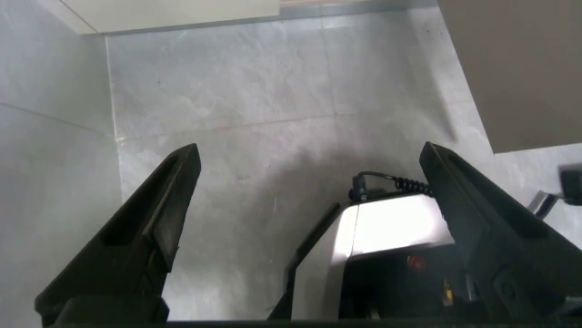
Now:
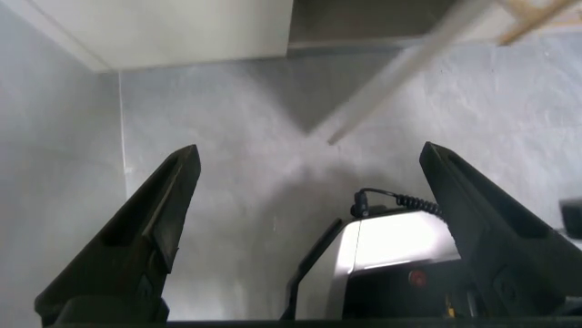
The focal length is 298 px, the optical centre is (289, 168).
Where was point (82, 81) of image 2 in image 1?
[65, 43]
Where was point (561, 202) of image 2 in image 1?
[560, 167]
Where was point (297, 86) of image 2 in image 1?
[293, 51]
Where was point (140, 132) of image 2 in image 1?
[130, 100]
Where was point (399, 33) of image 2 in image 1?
out of view
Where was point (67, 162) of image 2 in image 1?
[54, 127]
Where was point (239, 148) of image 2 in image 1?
[233, 116]
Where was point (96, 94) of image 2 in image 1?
[82, 58]
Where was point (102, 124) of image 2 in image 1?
[90, 90]
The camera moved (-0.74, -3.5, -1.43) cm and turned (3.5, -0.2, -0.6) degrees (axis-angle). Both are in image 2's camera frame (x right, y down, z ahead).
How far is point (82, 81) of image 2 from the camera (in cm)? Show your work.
Match in image 1: (65, 43)
Lens distortion: small
With the camera's turn undone = (65, 43) rotated by (-3.5, 0.2, 0.6) degrees = (73, 62)
Parallax in y = 62 - 81 = -19 px
Pixels from centre = 62 - 168 = -106 px
Depth = (focal length * move down - pixels from centre * move ahead) / parallax = (298 * (-3.5) - (-106) * (-1.43)) / (-19) = (-1043 - 151.58) / (-19) = -1194.58 / (-19) = 62.9 cm
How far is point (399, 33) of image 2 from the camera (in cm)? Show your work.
Match in image 1: out of view, so can't triangulate
Depth by eye: about 72.0 cm
